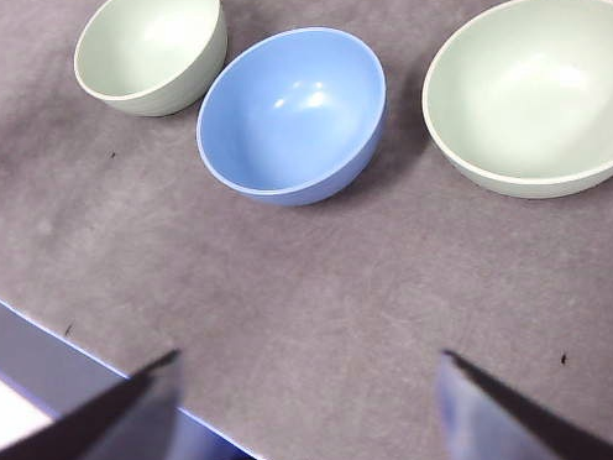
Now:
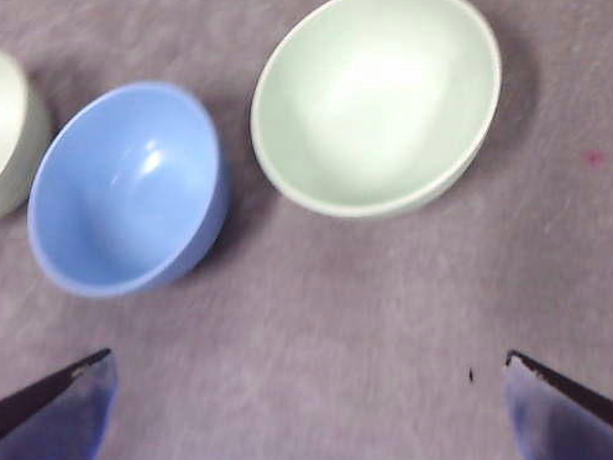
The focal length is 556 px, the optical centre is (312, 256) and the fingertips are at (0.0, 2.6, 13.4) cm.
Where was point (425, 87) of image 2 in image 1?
[588, 97]
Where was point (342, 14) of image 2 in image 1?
[530, 12]
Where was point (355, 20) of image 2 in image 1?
[540, 21]
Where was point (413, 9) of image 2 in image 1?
[601, 23]
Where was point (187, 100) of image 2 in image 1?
[368, 52]
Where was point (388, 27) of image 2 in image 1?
[570, 34]
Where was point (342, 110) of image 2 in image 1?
[503, 96]
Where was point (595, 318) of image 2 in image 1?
out of view
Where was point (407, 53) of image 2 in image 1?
[580, 63]
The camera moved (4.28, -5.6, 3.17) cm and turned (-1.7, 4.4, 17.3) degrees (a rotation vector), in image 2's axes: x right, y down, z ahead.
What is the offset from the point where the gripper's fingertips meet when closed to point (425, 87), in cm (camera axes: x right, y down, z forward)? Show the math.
In image 1: (588, 97)
Lens distortion: small
With the camera's turn undone = (588, 97) rotated by (1.7, -4.4, -17.3) degrees = (480, 17)
Disparity in y = 17 - 87 = -70 px
Pixels from centre = 17 - 256 = -239 px
Depth = (focal length * move down - pixels from centre * move ahead) / disparity = (556 * (-5.6) - (-239) * 3.17) / (-70) = (-3113.6 - (-757.63)) / (-70) = -2355.97 / (-70) = 33.7 cm
Right of the camera = (x - centre x) * depth / focal length = (425 - 312) * 33.7 / 556 = 6.8 cm
Down from the camera = (y - centre y) * depth / focal length = (87 - 256) * 33.7 / 556 = -10.2 cm
From the fingertips = (right, down, depth) - fingertips = (6.8, -10.2, 33.7) - (0.0, 2.6, 13.4) = (6.8, -12.8, 20.3) cm
Would the fingertips close on that exact spot? no
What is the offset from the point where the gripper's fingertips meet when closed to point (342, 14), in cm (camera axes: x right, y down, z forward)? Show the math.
In image 1: (530, 12)
Lens distortion: small
With the camera's turn undone = (530, 12) rotated by (1.7, -4.4, -17.3) degrees = (402, -50)
Disparity in y = -50 - 14 = -64 px
Pixels from centre = -50 - 256 = -306 px
Depth = (focal length * move down - pixels from centre * move ahead) / disparity = (556 * (-5.6) - (-306) * 3.17) / (-64) = (-3113.6 - (-970.02)) / (-64) = -2143.58 / (-64) = 33.5 cm
Right of the camera = (x - centre x) * depth / focal length = (342 - 312) * 33.5 / 556 = 1.8 cm
Down from the camera = (y - centre y) * depth / focal length = (14 - 256) * 33.5 / 556 = -14.6 cm
From the fingertips = (right, down, depth) - fingertips = (1.8, -14.6, 33.5) - (0.0, 2.6, 13.4) = (1.8, -17.2, 20.1) cm
Would the fingertips close on that exact spot? no
